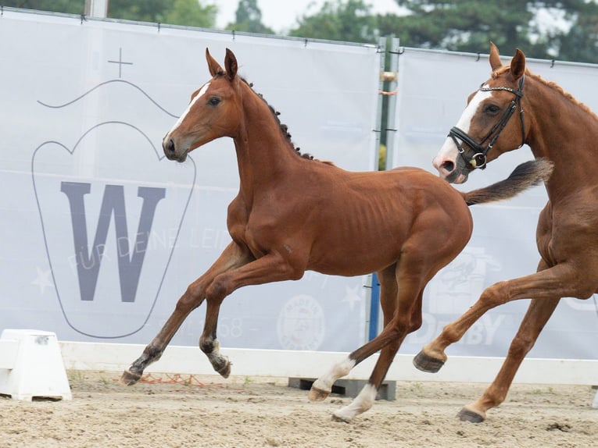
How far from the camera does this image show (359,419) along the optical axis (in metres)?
5.28

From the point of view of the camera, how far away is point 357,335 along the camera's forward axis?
21.7ft

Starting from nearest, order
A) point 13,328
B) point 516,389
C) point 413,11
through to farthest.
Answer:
point 13,328
point 516,389
point 413,11

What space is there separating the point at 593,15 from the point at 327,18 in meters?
16.2

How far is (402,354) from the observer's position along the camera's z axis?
6.57 m

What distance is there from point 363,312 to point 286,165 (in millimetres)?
1788

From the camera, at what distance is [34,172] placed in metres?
6.27

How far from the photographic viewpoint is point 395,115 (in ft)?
22.1

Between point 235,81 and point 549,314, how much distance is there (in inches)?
91.9

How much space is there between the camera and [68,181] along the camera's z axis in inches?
248

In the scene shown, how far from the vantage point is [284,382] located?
7090 mm

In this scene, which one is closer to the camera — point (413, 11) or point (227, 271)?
point (227, 271)

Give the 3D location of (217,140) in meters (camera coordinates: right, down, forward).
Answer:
(-0.57, -0.59, 6.60)

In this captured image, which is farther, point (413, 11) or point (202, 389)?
point (413, 11)

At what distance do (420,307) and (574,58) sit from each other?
1097 inches

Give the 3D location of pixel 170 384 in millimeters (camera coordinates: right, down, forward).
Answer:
(-915, 1140, 6640)

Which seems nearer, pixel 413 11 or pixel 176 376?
pixel 176 376

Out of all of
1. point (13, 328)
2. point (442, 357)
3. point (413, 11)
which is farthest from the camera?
point (413, 11)

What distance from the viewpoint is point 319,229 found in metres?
5.18

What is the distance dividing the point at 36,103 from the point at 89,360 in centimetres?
177

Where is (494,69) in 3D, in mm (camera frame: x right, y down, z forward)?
(1138, -903, 5450)

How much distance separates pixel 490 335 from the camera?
22.5 feet

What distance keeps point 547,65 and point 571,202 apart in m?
2.07
